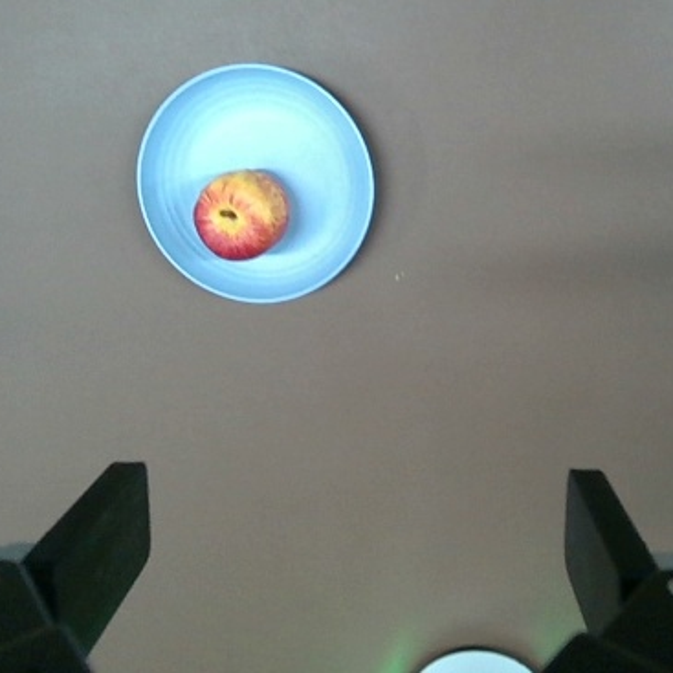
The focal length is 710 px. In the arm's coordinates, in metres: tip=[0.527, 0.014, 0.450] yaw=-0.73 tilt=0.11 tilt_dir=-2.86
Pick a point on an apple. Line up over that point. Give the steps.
Apple: pixel (241, 209)
Where the gripper would land: (422, 218)
Offset right in the image: about -0.139 m
Offset up in the image: about 0.018 m
Image right, in the arm's axes = (cos(yaw), sin(yaw)) = (cos(-0.73), sin(-0.73)) = (0.745, -0.667)
Image up, in the arm's axes = (-sin(yaw), cos(yaw)) = (0.667, 0.745)
Move = offset right * image right + offset up * image up = -0.139 * (0.745, -0.667) + 0.018 * (0.667, 0.745) = (-0.092, 0.106) m
Goal = tip + move = (0.527, 0.014) + (-0.092, 0.106) = (0.435, 0.120) m
Length of the move = sqrt((-0.092)^2 + 0.106^2) = 0.140 m
Lined up already (within 0.02 m)? 0.140 >= 0.02, so no
